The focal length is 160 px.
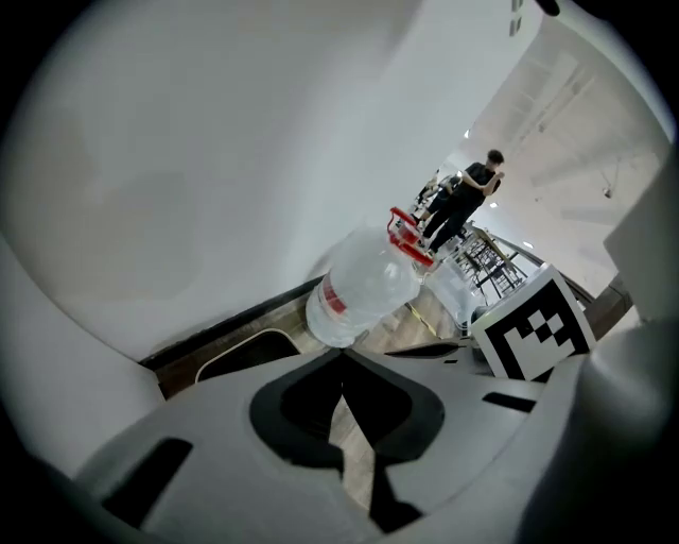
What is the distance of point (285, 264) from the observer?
0.433 meters

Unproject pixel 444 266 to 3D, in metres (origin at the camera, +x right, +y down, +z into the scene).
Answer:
(1.051, -0.054, 1.430)

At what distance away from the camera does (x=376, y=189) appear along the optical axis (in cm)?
45.2

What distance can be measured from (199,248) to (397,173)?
560 mm

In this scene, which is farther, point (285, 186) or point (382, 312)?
point (382, 312)

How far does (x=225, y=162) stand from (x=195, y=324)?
389mm

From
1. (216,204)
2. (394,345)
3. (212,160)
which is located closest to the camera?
(212,160)

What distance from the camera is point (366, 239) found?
45.9 centimetres

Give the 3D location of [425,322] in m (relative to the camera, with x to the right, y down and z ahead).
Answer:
(0.652, 0.380, 1.081)

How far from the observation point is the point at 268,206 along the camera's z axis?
0.816 ft

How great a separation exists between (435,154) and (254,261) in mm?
784

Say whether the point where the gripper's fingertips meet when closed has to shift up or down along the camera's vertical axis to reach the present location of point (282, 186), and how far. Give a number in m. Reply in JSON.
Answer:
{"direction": "up", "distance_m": 0.193}

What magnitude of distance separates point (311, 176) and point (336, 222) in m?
0.201

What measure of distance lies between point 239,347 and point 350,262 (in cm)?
36.5

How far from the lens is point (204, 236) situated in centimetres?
19.6

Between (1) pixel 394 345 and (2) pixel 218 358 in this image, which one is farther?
(1) pixel 394 345

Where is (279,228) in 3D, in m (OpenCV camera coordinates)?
(-0.121, -0.087, 0.311)

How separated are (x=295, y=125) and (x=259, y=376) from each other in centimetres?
26.5

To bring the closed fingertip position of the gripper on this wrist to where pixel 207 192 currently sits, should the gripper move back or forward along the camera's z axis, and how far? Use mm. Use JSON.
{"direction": "forward", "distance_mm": 46}

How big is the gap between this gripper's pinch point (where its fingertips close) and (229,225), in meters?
0.245

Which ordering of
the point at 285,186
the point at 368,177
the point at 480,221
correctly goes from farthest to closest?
the point at 480,221
the point at 368,177
the point at 285,186

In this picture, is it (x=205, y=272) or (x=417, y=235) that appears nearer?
(x=205, y=272)

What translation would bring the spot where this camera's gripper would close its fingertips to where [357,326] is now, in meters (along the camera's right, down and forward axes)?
(0.057, 0.140, 0.432)

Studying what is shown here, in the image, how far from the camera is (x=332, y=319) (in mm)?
535

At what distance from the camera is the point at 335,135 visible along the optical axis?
0.217 metres

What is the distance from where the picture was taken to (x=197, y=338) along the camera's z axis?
34.6 cm

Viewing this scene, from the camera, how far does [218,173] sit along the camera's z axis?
0.489ft
